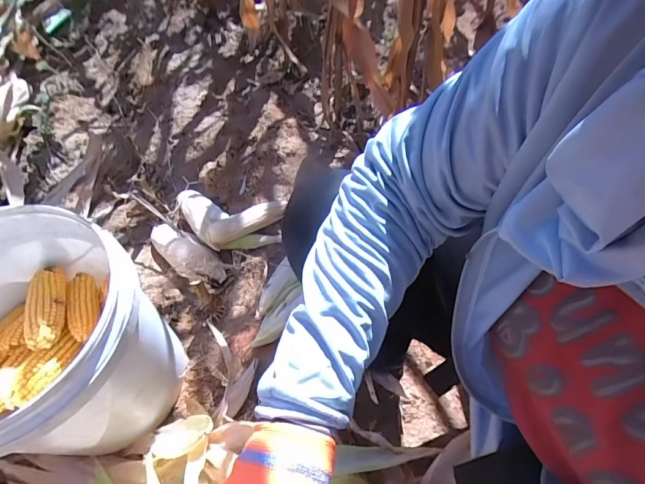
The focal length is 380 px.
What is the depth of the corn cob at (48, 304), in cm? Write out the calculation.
Edges: (49, 268), (43, 349)
Real span ≈ 11.9 cm
Apparent span = √((49 − 43)² + (349 − 268)²) = 81 px
Distance from the camera = focal length × real span ÷ apparent span = 380 × 11.9 ÷ 81 = 55.8 cm
